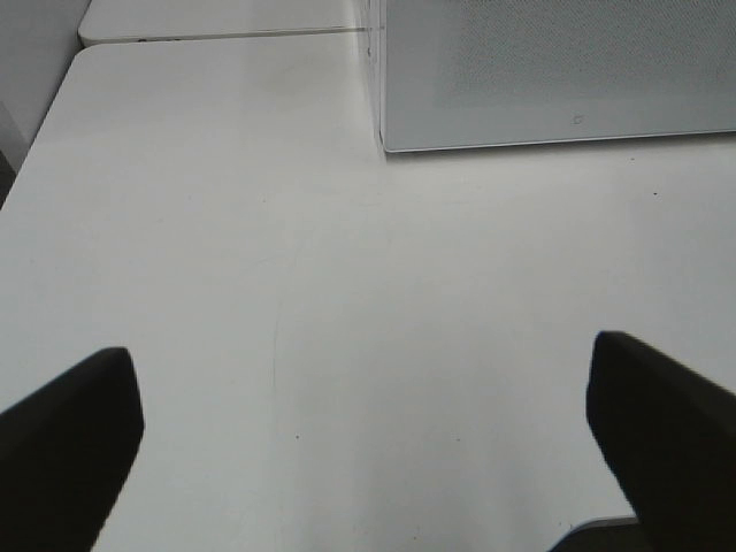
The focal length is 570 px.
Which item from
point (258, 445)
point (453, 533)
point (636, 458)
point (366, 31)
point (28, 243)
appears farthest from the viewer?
point (366, 31)

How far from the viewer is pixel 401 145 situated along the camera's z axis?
521mm

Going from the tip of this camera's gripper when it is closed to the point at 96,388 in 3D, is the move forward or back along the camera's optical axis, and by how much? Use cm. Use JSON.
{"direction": "back", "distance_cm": 1.7}

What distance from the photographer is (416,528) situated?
1.087ft

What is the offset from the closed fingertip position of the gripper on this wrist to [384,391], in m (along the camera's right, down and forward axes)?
(0.013, 0.064, 0.267)

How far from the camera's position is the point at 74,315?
1.429 feet

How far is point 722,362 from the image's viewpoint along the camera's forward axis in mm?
394

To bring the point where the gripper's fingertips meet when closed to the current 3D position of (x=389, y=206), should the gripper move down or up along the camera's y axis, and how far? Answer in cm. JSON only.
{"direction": "up", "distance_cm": 7.1}

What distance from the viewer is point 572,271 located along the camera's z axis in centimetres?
44.8

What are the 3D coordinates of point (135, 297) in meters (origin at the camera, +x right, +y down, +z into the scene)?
(-0.180, 0.036, 0.446)

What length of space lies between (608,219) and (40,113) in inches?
22.49

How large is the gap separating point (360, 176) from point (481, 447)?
0.27 metres

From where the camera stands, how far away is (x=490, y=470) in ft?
1.15

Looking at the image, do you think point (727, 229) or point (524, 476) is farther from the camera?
point (727, 229)

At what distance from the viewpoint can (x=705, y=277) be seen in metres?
0.44

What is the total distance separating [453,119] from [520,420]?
262mm

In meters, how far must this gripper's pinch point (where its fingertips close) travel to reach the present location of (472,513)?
0.26

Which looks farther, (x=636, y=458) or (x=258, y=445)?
(x=258, y=445)

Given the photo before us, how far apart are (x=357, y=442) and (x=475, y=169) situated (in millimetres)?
281

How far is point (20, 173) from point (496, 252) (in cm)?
45.0

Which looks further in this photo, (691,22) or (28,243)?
(28,243)

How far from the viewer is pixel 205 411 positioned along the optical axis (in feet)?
1.25

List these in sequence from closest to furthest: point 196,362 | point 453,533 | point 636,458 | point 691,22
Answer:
point 636,458 → point 453,533 → point 196,362 → point 691,22

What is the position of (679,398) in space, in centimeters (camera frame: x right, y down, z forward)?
(5.0, 2.4, 9.2)

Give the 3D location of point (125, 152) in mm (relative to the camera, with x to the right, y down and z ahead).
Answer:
(-236, -97, 563)

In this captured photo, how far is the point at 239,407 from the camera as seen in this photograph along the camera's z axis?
0.38m

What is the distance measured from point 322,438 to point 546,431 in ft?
0.47
